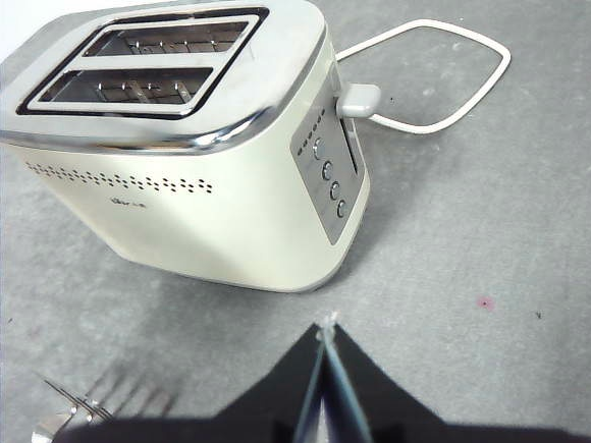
Prompt: Would a small move of the gripper to the camera's left take it farther from the toaster at pixel [190, 127]?
Response: no

Prompt: Tallying items from right to left across the image, does the toaster at pixel [190, 127] get tallied before the button at pixel [335, 190]?
Response: no

